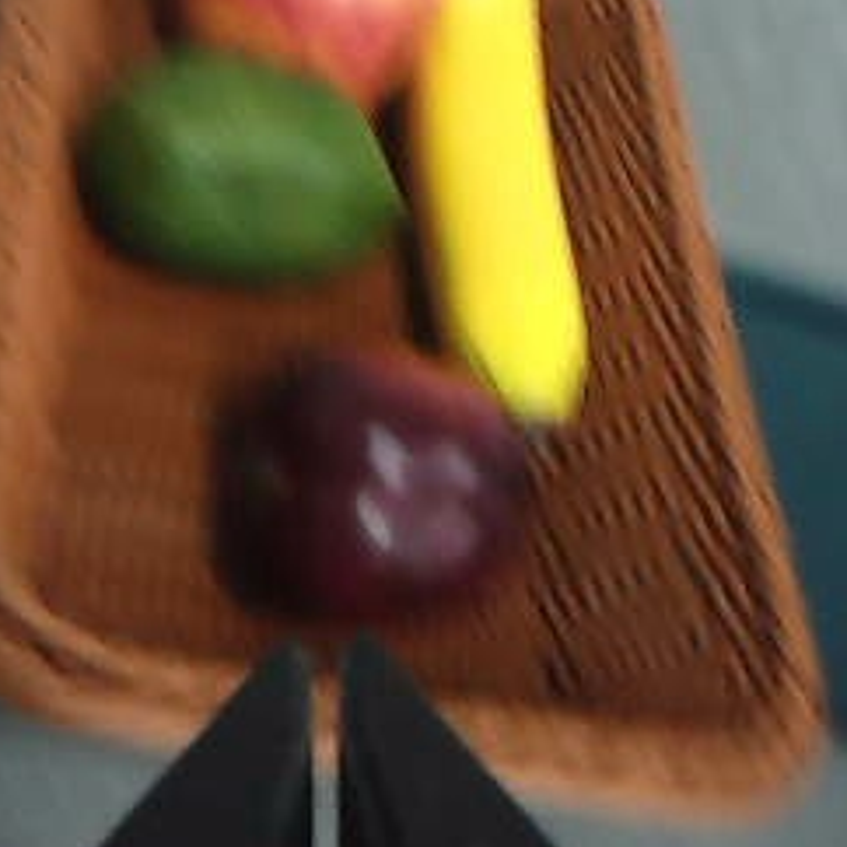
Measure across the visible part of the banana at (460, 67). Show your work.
Actual size ≈ 3.5 cm
Edge pixels: (418, 73), (539, 57)
Apparent size = √((539 - 418)² + (73 - 57)²) = 122 px
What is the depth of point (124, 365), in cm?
38.2
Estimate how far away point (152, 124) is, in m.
0.369
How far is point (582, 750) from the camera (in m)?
0.306
